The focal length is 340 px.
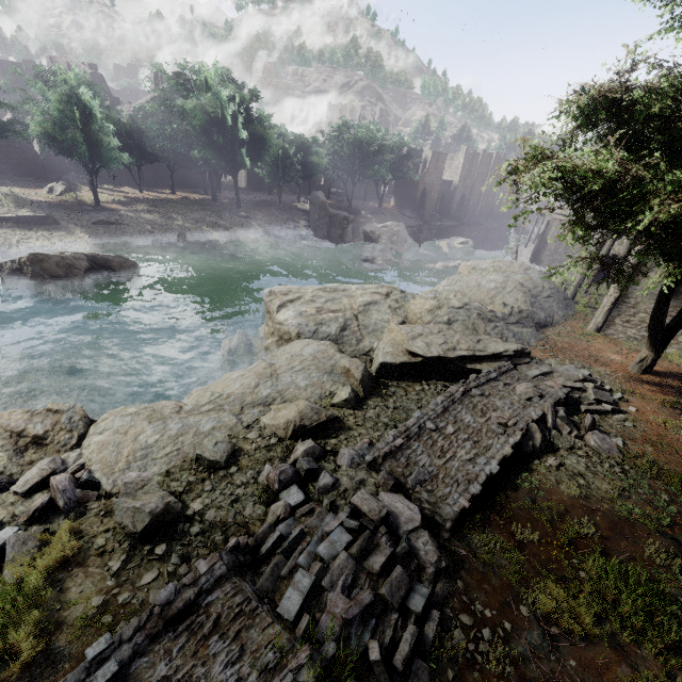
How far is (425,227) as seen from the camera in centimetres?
5806

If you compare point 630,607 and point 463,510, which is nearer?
point 630,607

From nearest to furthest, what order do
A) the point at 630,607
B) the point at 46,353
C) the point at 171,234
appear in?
the point at 630,607 → the point at 46,353 → the point at 171,234

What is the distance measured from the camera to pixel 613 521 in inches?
251

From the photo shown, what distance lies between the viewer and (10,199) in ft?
78.2

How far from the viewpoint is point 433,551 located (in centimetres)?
542

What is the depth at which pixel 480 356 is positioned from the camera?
12.1 metres

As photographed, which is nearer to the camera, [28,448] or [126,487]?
[126,487]

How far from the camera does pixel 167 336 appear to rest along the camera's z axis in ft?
53.6

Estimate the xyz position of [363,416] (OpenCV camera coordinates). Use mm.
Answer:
(613, 2009, 9117)

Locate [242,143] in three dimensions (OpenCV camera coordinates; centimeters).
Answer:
(-1008, -2022, 3488)

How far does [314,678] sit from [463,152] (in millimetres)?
74539

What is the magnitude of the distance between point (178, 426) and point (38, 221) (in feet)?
80.4

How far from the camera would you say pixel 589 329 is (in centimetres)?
1773

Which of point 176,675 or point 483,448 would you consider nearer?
point 176,675

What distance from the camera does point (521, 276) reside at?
846 inches

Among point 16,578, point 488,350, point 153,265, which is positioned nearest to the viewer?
point 16,578

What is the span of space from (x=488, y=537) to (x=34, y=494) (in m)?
8.38

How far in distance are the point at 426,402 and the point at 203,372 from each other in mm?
10035

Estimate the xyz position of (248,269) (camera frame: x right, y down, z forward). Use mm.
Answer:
(-7235, -5646, 26766)

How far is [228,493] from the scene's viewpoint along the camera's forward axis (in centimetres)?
638

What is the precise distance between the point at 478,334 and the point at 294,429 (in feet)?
30.8

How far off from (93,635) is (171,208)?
34692 mm
